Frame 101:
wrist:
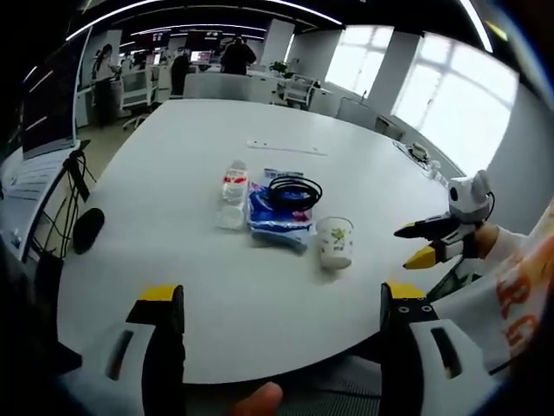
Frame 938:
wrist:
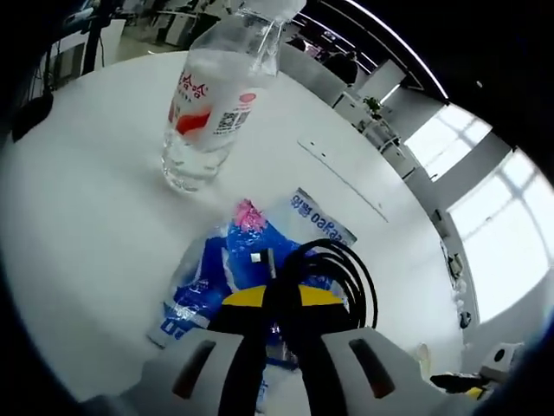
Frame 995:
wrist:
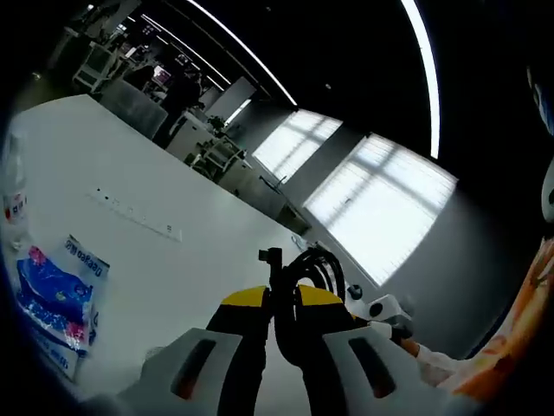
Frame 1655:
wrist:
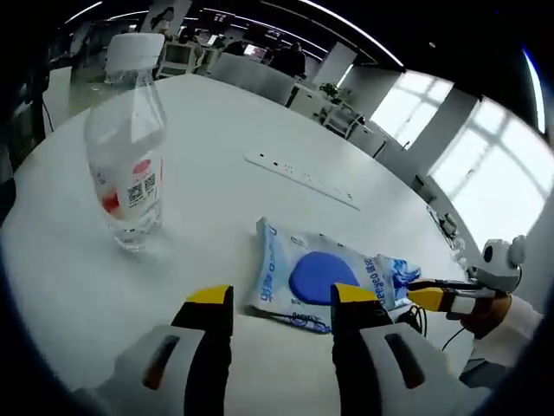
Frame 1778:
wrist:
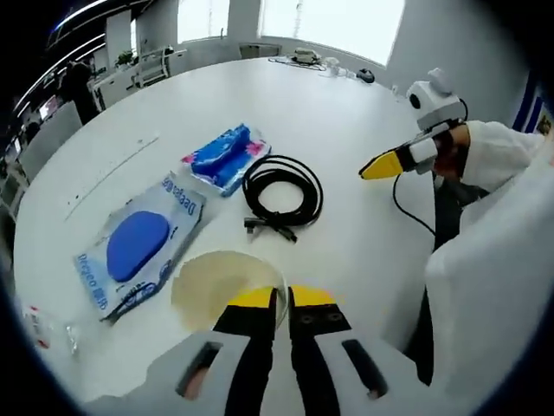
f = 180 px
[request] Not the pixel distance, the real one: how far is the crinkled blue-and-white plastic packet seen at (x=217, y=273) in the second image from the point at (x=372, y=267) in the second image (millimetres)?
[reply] 247 millimetres.
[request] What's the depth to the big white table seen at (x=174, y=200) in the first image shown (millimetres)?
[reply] 332 millimetres.
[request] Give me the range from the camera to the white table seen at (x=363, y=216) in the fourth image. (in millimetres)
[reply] 393 millimetres.
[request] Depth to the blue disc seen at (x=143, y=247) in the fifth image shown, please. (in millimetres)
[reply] 168 millimetres.
